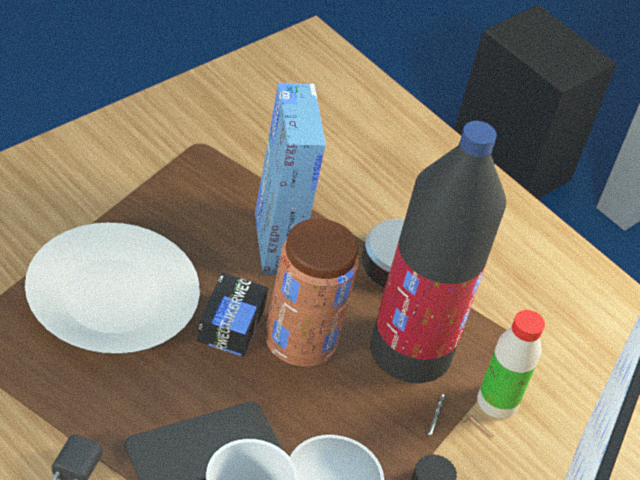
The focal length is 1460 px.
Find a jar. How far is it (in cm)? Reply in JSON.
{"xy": [311, 292], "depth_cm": 140.9}
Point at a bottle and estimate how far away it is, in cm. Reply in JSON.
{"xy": [439, 259], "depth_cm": 137.2}
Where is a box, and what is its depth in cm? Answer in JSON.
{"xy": [288, 169], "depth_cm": 146.2}
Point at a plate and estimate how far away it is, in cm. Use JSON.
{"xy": [112, 287], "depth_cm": 152.5}
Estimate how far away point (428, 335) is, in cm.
144.9
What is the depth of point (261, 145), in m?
1.72
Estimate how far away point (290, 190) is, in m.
1.48
